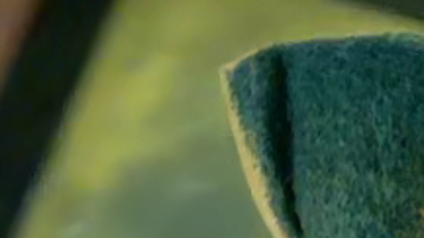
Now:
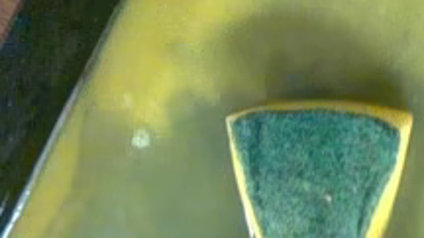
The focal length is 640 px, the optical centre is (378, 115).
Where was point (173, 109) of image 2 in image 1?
[121, 168]
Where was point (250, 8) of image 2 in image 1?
[171, 87]
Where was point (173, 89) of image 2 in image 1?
[119, 155]
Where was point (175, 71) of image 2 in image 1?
[118, 140]
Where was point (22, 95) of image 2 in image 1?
[6, 164]
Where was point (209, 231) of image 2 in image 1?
out of view
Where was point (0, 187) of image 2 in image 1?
out of view
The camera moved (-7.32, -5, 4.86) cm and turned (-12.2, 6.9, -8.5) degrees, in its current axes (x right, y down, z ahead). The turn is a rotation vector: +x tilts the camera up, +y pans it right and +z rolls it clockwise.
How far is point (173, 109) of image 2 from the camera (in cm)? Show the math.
Match in image 1: (121, 168)
Lens distortion: small
Corrected for the turn = (121, 168) rotated by (12.2, -6.9, 8.5) degrees = (28, -17)
Parallax in x = 28 − 173 = -145 px
Pixels from centre = 28 − 378 = -350 px
Depth = (focal length × move right − pixels from centre × move ahead) ÷ parallax = (640 × (-7.32) − (-350) × 4.86) ÷ (-145) = (-4684.8 − (-1701)) ÷ (-145) = -2983.8 ÷ (-145) = 20.6 cm
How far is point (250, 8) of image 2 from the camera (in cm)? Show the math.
Match in image 1: (171, 87)
Lens distortion: small
Corrected for the turn = (171, 87) rotated by (12.2, -6.9, 8.5) degrees = (90, -97)
Parallax in x = 90 − 250 = -160 px
Pixels from centre = 90 − 378 = -288 px
Depth = (focal length × move right − pixels from centre × move ahead) ÷ parallax = (640 × (-7.32) − (-288) × 4.86) ÷ (-160) = (-4684.8 − (-1399.68)) ÷ (-160) = -3285.12 ÷ (-160) = 20.5 cm
